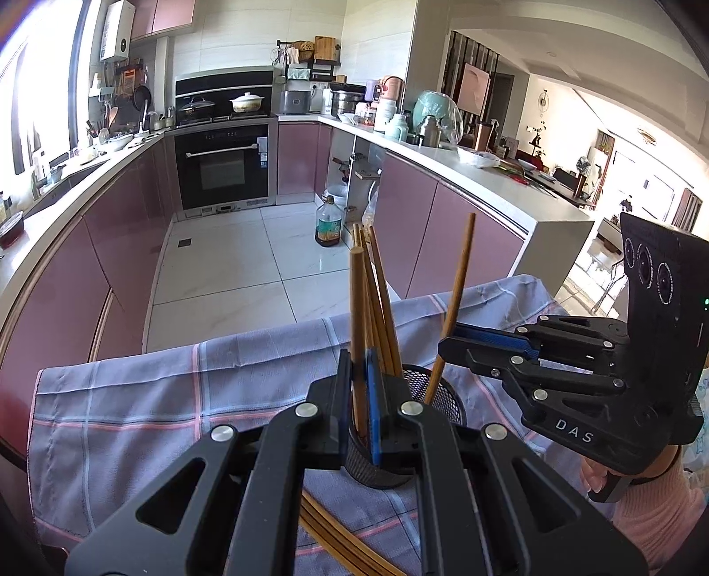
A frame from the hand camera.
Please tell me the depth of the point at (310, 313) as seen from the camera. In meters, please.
1.368
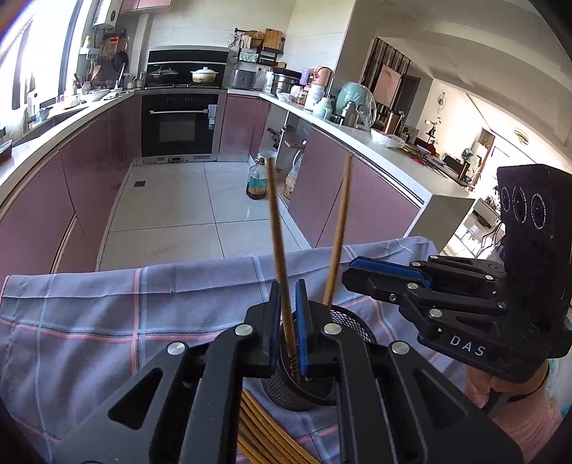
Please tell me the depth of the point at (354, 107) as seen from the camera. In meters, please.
1.145
